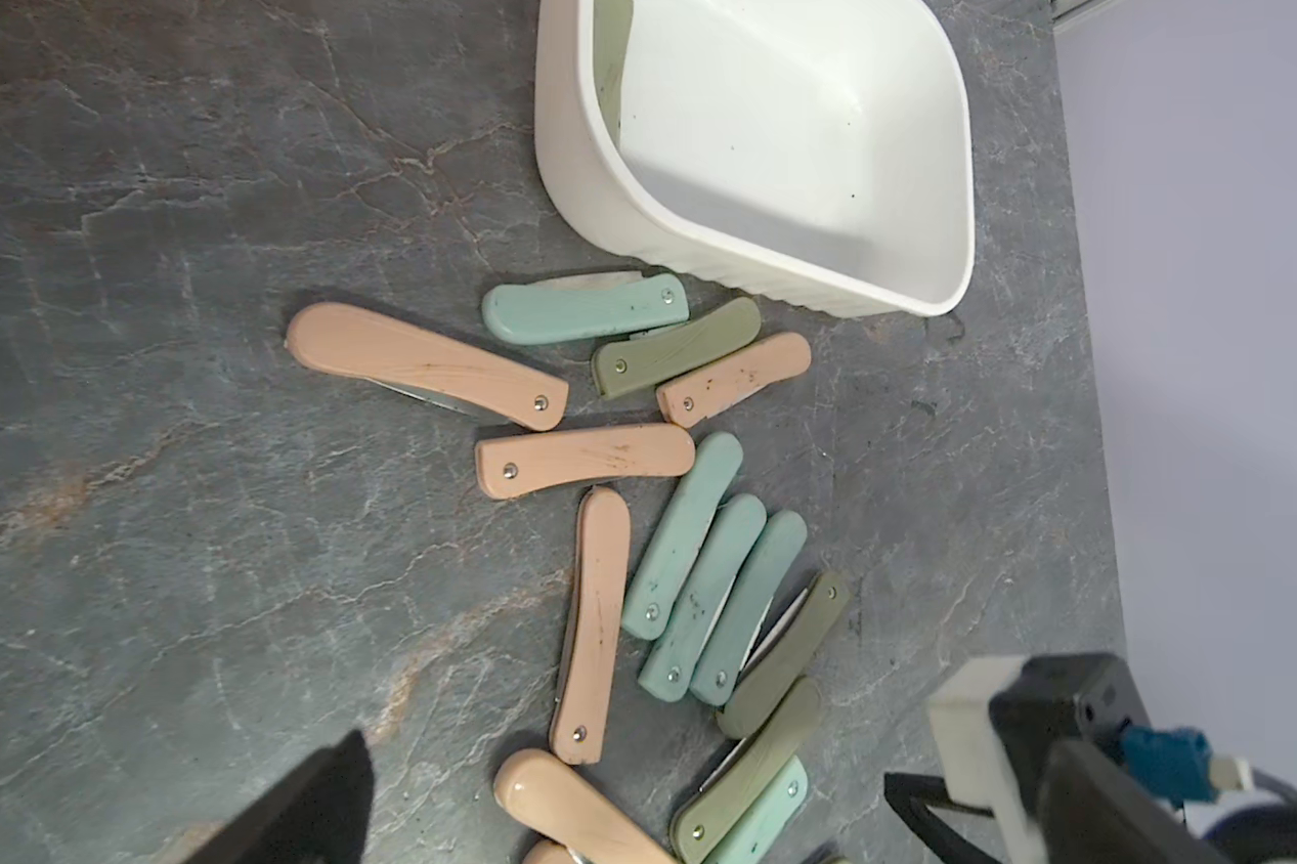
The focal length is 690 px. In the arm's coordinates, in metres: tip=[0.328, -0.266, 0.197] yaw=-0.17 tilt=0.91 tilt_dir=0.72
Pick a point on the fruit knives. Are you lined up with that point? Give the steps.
Fruit knives: at (595, 621)
Spot straight below the gripper: (350, 643)
Offset right in the picture ≈ 0.088 m
Offset up in the picture ≈ 0.001 m
Picture right, in the arm's axes = (cos(yaw), sin(yaw)) = (cos(-0.17), sin(-0.17)) = (0.986, -0.169)
Picture up, in the arm's axes = (-sin(yaw), cos(yaw)) = (0.169, 0.986)
Move = offset right × picture right + offset up × picture up = 0.088 × (0.986, -0.169) + 0.001 × (0.169, 0.986) = (0.087, -0.014) m
Target = tip + move = (0.328, -0.266) + (0.087, -0.014) = (0.415, -0.280) m
Length of the move = √(0.087² + (-0.014)²) = 0.088 m
Lined up (within 0.02 m)? 0.088 ≥ 0.02, so no
